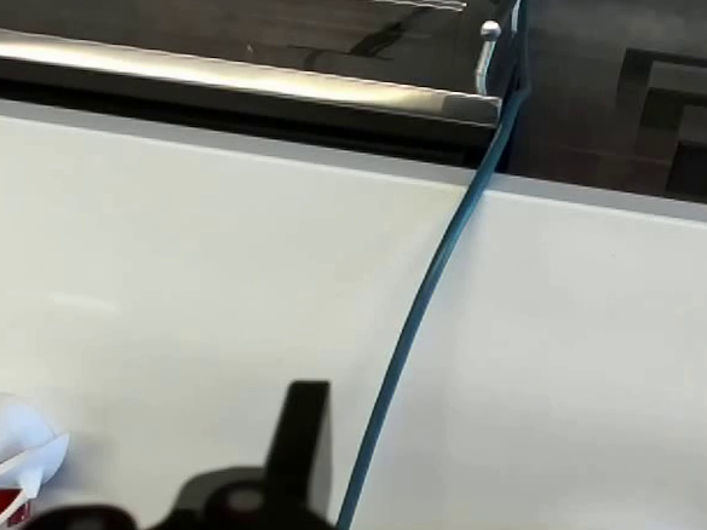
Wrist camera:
The depth at pixel (x=36, y=363) is 62.7 centimeters.
The estimated depth of pixel (x=234, y=402) from the camera is 60.3 centimeters.
From where the picture was taken, pixel (x=381, y=482) is about 59.9 centimeters away.
